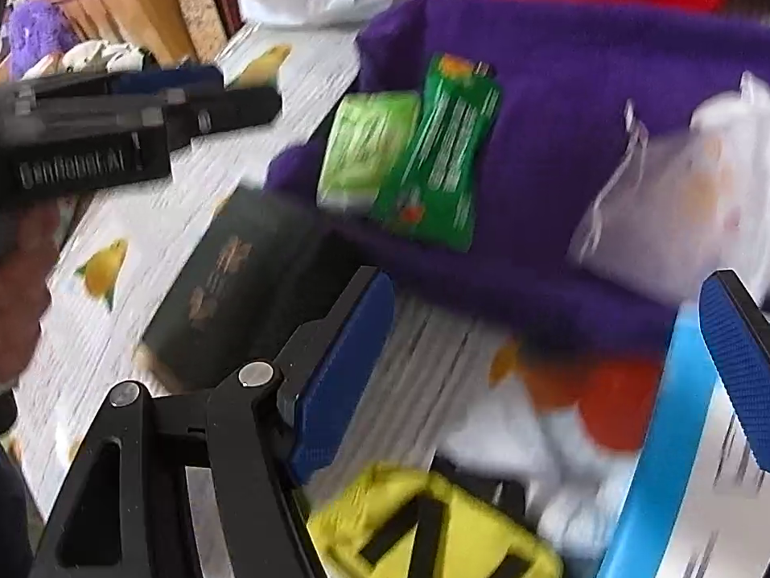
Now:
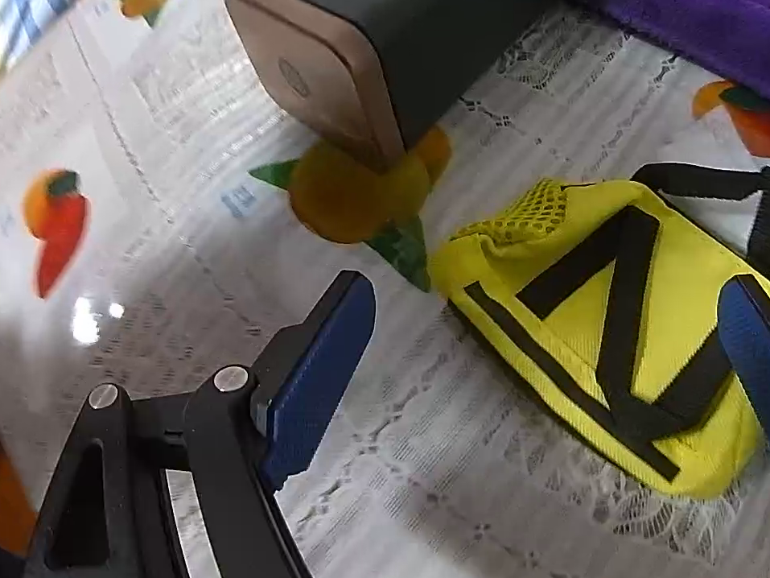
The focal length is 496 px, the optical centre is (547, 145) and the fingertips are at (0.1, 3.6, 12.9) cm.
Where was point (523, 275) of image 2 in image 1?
[352, 545]
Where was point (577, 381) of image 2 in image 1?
out of view
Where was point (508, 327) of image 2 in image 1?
[352, 574]
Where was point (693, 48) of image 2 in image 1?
[488, 312]
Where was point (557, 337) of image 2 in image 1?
out of view
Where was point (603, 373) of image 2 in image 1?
out of view
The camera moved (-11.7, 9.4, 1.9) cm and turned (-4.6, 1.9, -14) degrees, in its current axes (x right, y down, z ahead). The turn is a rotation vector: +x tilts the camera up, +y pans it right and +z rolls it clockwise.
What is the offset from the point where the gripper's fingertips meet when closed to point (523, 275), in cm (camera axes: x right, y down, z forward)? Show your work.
Same point in image 1: (352, 545)
Lens distortion: too large to triangulate
Depth ≈ 13.6 cm
Right of the camera = (x - centre x) · depth / focal length = (523 - 547) · 13.6 / 496 = -0.7 cm
Down from the camera = (y - centre y) · depth / focal length = (275 - 145) · 13.6 / 496 = 3.6 cm
Offset = (right, down, depth) - fingertips = (-0.7, 3.6, 13.6) - (0.1, 3.6, 12.9) = (-0.8, 0.0, 0.7) cm
Between the fingers? maybe
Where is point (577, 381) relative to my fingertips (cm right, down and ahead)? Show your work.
Same point in image 1: out of view, so can't triangulate
Depth ≈ 11.8 cm
Right of the camera ≈ 0.8 cm
Down from the camera ≈ 6.1 cm
Offset = (right, down, depth) - fingertips = (0.8, 6.1, 11.8) - (0.1, 3.6, 12.9) = (0.7, 2.5, -1.1) cm
Between the fingers? no
